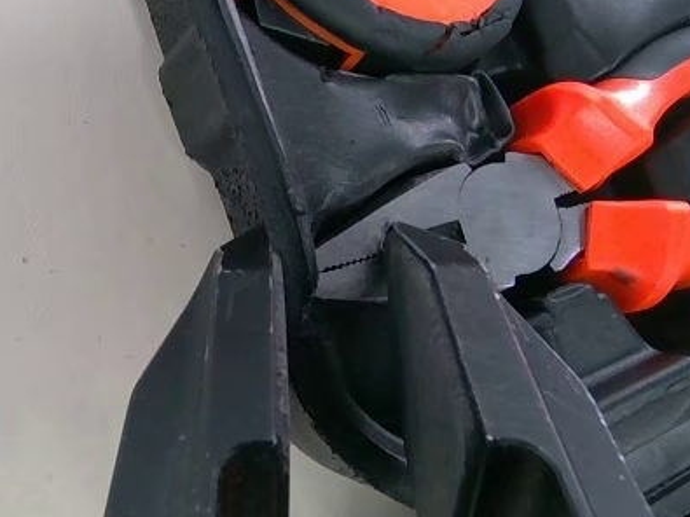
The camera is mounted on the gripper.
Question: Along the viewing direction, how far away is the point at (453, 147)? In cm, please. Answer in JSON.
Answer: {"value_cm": 11.4}

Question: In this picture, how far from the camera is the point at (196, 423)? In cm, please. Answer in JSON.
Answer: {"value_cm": 6.3}

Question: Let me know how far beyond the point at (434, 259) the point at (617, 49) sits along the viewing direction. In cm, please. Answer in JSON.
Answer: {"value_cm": 3.7}

